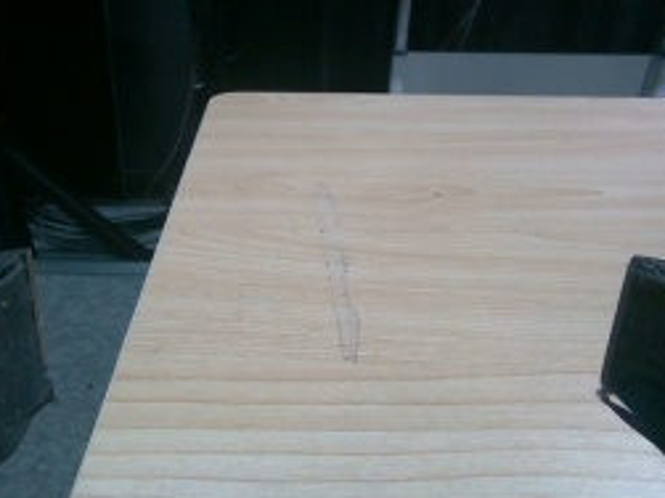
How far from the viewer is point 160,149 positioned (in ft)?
4.301

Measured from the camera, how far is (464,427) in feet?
0.633

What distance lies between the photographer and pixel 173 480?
164 millimetres

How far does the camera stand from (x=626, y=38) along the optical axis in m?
1.289

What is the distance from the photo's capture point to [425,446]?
18.5cm

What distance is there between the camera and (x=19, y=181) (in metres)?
0.858

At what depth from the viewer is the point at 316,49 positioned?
1.256 metres

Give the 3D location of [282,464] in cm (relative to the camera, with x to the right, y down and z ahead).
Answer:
(-1.6, 6.5, 17.3)

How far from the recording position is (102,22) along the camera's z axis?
1140mm

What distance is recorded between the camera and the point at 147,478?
16.4cm

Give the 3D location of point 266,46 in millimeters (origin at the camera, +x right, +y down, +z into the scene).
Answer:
(-147, -442, 1249)

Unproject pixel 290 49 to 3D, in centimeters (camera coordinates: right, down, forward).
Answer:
(-9.5, -43.7, 125.7)
